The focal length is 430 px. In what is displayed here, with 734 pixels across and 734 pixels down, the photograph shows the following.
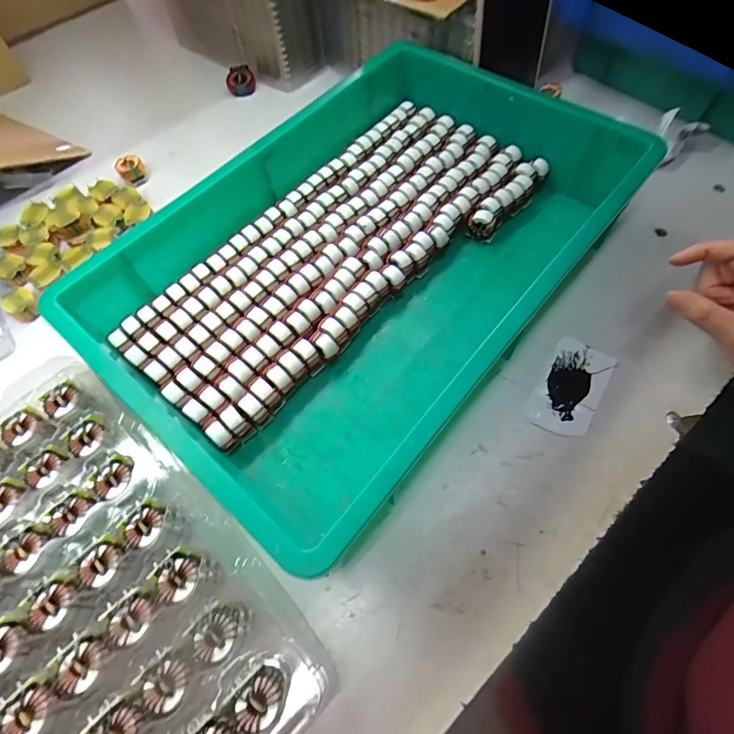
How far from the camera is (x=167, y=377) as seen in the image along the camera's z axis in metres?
0.341

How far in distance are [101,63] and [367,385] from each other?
746 millimetres

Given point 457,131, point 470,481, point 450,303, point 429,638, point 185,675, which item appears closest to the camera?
point 185,675

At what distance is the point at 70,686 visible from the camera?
0.233m

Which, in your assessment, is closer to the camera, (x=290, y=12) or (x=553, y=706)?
(x=553, y=706)

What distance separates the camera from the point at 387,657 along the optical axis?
269mm

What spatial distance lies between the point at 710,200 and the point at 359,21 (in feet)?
1.421

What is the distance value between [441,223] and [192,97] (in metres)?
0.427

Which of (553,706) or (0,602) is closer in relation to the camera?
(0,602)

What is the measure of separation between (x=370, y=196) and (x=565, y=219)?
7.63 inches

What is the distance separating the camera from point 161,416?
10.55 inches

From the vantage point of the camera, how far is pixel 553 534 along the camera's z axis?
0.298 metres

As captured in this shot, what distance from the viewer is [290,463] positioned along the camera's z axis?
326 mm

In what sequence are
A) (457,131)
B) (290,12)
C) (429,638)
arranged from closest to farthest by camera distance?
1. (429,638)
2. (457,131)
3. (290,12)

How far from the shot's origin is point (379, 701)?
0.849ft

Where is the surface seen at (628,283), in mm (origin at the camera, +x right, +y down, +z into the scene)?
(239, -76, 391)

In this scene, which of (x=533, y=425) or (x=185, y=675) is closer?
(x=185, y=675)

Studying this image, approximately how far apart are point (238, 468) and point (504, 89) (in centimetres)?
42.4

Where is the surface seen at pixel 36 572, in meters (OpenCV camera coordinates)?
(-0.202, 0.126, 0.262)

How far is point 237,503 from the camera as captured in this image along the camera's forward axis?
24.0 centimetres

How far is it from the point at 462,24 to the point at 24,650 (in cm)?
58.4

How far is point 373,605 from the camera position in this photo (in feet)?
0.925

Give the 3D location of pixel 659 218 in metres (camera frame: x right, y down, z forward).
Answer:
(0.287, -0.146, 0.420)
